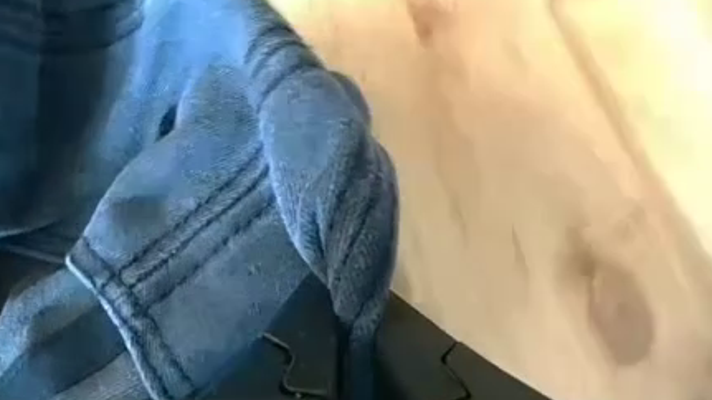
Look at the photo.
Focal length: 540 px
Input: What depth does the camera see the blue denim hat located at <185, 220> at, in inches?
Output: Estimated at 4.8 inches.
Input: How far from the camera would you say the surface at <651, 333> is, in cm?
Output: Maybe 15.8 centimeters.
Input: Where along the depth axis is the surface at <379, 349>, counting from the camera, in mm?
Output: About 77 millimeters.
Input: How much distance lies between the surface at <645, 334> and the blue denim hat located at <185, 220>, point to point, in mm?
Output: Somewhere around 130 millimeters.
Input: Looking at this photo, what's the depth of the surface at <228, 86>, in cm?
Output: Estimated at 12.9 centimeters.
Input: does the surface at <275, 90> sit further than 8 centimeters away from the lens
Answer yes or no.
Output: Yes
